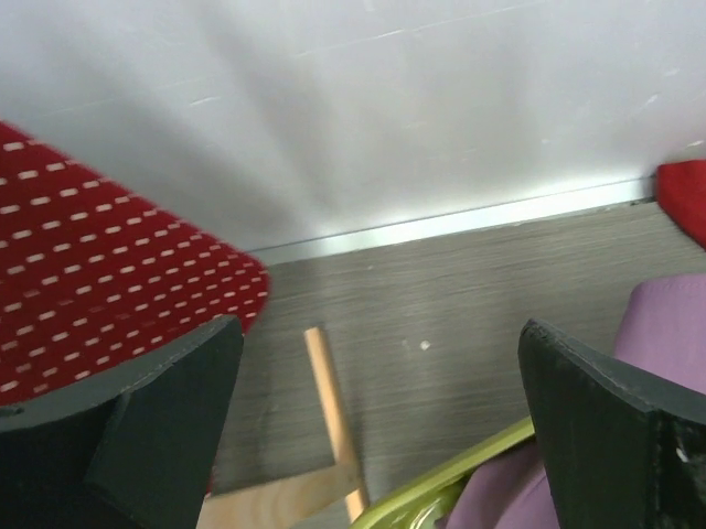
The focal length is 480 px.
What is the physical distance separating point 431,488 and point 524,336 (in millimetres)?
149

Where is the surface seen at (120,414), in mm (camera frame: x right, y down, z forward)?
(-40, 26, 85)

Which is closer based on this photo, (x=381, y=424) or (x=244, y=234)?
(x=381, y=424)

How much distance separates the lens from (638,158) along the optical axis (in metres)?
0.426

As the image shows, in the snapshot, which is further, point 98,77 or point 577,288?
point 577,288

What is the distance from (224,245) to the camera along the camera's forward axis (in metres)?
0.323

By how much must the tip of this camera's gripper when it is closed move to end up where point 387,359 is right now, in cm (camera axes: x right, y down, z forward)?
(2.6, 7.0, 29.9)

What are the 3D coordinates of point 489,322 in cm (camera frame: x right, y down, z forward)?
(12.8, 5.4, 43.8)

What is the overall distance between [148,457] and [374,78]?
27.1 centimetres

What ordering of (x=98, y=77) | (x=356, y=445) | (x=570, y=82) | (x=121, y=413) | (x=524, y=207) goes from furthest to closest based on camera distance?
(x=524, y=207)
(x=356, y=445)
(x=570, y=82)
(x=98, y=77)
(x=121, y=413)

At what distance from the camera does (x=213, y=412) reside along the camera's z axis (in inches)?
5.11

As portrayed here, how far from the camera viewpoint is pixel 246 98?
31.6cm

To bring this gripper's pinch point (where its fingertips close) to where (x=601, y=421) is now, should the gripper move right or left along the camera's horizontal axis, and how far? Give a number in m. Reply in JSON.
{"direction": "right", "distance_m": 0.041}

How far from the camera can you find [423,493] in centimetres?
25.1

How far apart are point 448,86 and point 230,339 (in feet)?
0.817

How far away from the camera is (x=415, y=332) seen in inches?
17.76

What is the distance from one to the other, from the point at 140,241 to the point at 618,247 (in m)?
0.402

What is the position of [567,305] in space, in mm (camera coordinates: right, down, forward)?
(198, 38, 426)

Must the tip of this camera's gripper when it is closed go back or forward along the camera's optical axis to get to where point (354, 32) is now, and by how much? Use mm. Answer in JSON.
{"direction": "forward", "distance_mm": 124}

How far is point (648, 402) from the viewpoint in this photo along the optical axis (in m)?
0.077

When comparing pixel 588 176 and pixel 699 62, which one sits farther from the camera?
pixel 588 176

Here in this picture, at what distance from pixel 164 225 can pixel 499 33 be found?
8.91 inches

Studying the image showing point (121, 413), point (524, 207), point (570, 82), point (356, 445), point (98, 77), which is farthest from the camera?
point (524, 207)

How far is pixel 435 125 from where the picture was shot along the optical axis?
357 mm

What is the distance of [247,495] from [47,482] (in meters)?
0.371

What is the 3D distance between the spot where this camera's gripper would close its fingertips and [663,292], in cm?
17.8

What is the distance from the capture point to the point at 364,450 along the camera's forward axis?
42.5 centimetres
